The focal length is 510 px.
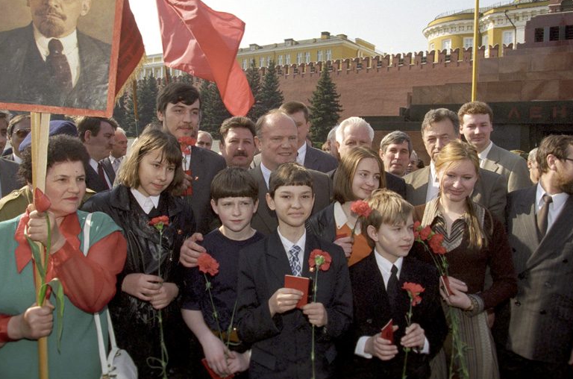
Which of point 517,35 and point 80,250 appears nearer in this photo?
point 80,250

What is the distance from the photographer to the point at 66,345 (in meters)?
2.14

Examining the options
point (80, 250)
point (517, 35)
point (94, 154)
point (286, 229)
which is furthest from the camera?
point (517, 35)

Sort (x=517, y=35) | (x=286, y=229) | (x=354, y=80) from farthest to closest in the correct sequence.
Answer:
(x=517, y=35)
(x=354, y=80)
(x=286, y=229)

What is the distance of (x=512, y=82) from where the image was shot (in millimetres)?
14410

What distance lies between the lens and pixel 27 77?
2120 mm

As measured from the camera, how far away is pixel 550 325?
9.29 ft

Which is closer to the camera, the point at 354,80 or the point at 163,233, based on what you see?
the point at 163,233

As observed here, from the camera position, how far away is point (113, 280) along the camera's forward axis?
2148 millimetres

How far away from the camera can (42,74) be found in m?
2.15

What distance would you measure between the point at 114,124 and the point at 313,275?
402 cm

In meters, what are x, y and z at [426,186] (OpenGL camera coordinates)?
(1.00, 0.03, -3.64)

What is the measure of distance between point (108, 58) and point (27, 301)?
3.55ft

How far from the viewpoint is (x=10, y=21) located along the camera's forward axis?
208 centimetres

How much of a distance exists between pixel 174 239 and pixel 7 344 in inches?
36.0

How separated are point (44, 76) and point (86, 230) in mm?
689

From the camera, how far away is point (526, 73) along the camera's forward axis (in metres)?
14.8

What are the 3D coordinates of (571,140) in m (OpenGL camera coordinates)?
(1.61, 0.28, -2.87)

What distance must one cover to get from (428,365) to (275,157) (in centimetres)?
180

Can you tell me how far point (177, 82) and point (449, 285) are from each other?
2.50 metres

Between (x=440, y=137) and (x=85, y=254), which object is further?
(x=440, y=137)

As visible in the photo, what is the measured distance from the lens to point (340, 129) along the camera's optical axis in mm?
4316

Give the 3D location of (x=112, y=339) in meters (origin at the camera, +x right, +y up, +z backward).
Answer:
(-0.75, -0.65, -2.22)
